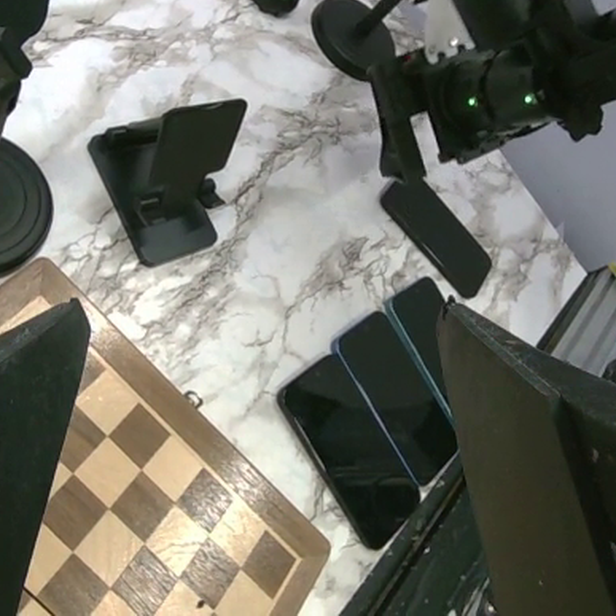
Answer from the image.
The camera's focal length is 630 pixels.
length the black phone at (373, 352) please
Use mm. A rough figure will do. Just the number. 145
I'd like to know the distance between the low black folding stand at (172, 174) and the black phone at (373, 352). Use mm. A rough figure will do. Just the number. 240
